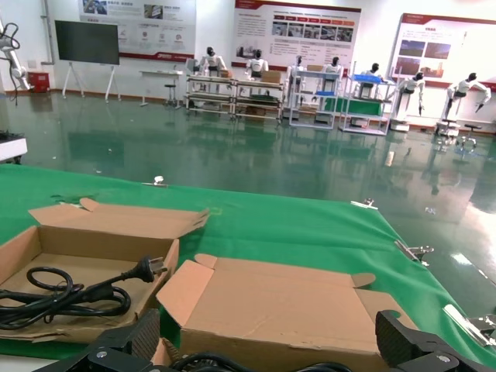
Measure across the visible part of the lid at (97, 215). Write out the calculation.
Actual span ≈ 31.4 cm
Opposite edges: (30, 210), (203, 225)
Apparent span = √((203 − 30)² + (225 − 210)²) = 174 px
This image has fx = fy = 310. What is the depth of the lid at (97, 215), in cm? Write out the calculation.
Depth = focal length × actual span / apparent span = 310 × 31.4 / 174 = 55.9 cm
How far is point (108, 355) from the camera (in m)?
0.096
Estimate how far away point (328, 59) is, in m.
5.828
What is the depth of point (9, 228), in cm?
57.5
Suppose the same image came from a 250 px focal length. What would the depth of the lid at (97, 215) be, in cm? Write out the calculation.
Depth = focal length × actual span / apparent span = 250 × 31.4 / 174 = 45.1 cm
